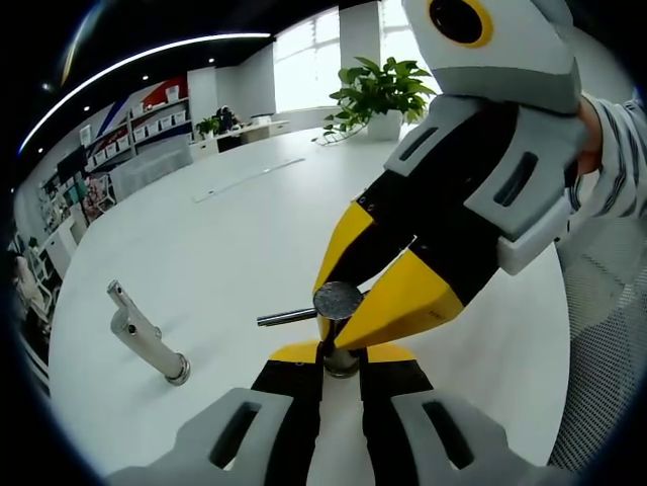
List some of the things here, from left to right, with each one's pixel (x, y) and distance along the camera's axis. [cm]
1. white storage bin: [179, 117], 288.1 cm
2. green potted plant: [209, 127], 222.7 cm
3. white desk: [251, 133], 284.0 cm
4. green potted plant: [378, 98], 60.4 cm

